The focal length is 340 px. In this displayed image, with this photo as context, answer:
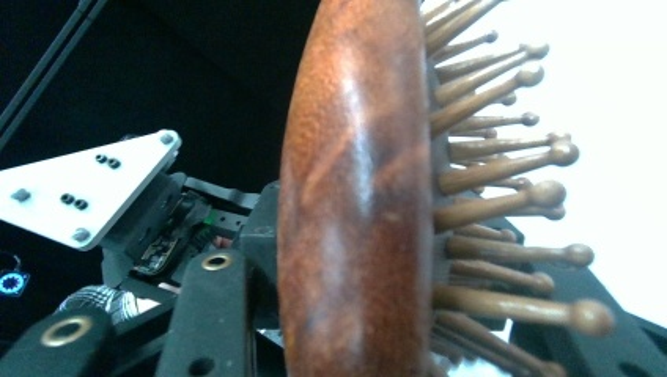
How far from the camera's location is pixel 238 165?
1173 millimetres

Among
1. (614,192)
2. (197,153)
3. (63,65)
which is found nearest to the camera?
(614,192)

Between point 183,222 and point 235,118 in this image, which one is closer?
point 183,222

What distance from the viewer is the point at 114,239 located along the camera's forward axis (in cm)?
16.6

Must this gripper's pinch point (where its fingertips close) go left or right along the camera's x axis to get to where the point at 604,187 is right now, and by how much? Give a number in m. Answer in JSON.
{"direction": "right", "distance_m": 0.165}

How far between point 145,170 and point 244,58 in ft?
3.216

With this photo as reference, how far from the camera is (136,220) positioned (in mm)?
172

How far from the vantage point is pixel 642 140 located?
0.709 feet

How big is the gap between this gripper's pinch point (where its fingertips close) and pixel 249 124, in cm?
108.2

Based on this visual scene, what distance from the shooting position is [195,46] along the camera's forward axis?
982 millimetres

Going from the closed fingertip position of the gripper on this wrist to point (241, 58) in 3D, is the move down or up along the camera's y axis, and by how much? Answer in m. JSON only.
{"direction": "up", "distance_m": 0.400}

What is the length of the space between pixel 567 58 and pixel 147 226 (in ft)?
1.100

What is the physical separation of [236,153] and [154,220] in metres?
1.006

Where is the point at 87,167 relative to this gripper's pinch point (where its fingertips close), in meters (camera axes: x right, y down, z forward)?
(-0.120, -0.016, 0.041)

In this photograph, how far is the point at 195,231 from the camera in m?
0.191

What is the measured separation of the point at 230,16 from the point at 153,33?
0.702 feet

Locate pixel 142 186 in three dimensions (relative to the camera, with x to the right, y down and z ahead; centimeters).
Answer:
(-9.0, -0.1, 16.1)

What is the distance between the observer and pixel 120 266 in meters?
0.174

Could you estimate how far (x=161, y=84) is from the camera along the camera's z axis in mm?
984

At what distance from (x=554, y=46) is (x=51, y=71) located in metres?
1.052

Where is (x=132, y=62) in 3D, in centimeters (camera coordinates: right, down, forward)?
(-54.7, -34.5, 92.9)

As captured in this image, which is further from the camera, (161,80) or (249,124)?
(249,124)

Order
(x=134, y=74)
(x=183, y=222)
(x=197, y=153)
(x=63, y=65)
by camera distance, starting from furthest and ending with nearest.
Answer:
(x=197, y=153) → (x=134, y=74) → (x=63, y=65) → (x=183, y=222)

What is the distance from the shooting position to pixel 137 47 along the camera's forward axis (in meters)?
0.922

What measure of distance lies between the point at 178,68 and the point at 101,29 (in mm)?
197

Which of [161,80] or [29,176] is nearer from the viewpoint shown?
[29,176]

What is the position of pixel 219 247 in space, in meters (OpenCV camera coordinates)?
(-0.065, 0.034, 0.197)
